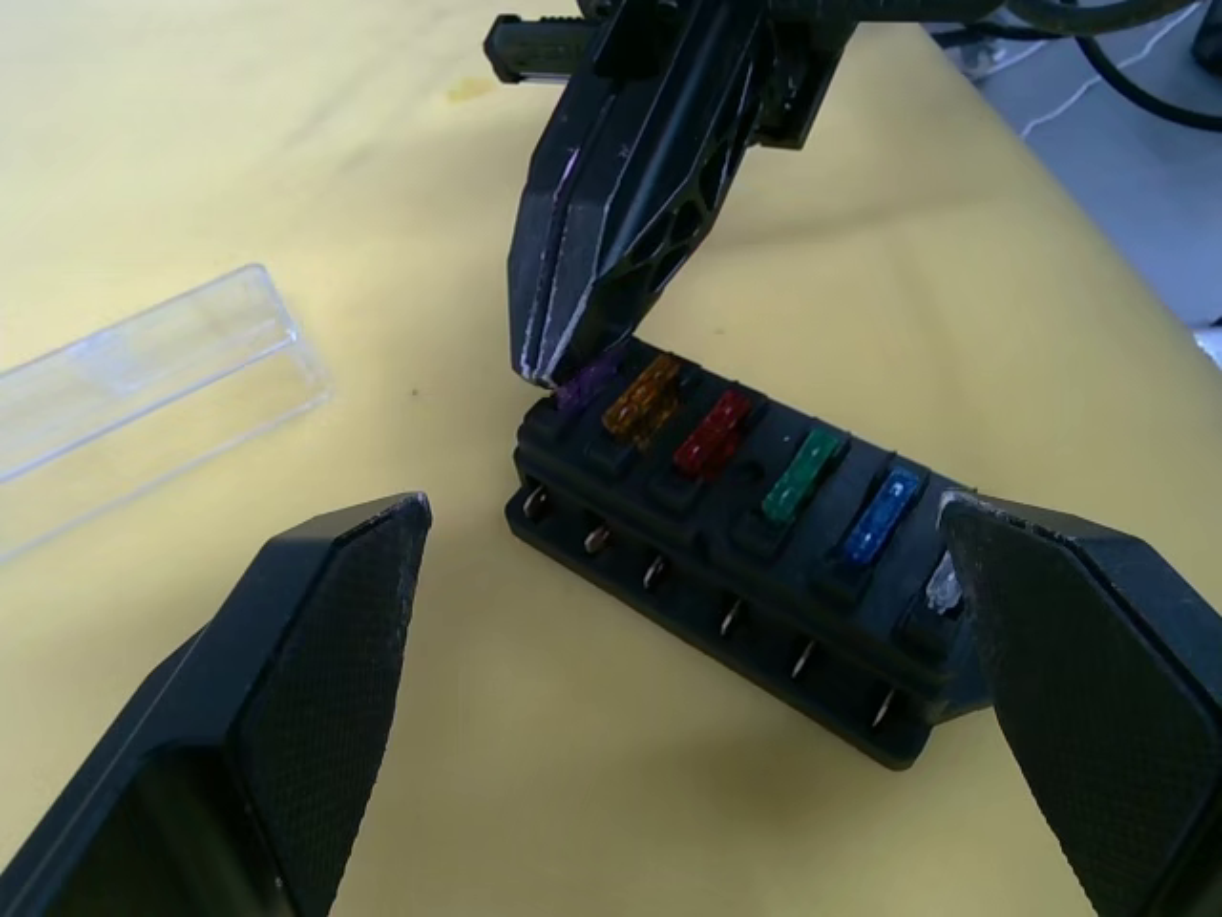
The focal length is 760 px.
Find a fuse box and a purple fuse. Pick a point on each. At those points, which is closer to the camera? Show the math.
Fuse box: at (778, 539), depth ~ 13.4 cm
Purple fuse: at (592, 381), depth ~ 15.6 cm
Depths: 13.4 < 15.6
Closer: fuse box
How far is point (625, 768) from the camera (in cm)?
13.9
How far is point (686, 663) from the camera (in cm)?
15.2
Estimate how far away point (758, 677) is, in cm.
14.0
